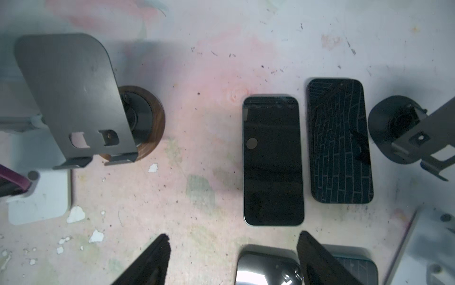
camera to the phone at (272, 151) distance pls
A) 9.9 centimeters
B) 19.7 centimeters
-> B) 19.7 centimeters
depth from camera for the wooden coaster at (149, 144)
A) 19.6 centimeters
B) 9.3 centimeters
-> A) 19.6 centimeters
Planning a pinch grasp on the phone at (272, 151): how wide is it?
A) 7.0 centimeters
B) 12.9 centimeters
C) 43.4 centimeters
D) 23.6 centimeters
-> A) 7.0 centimeters
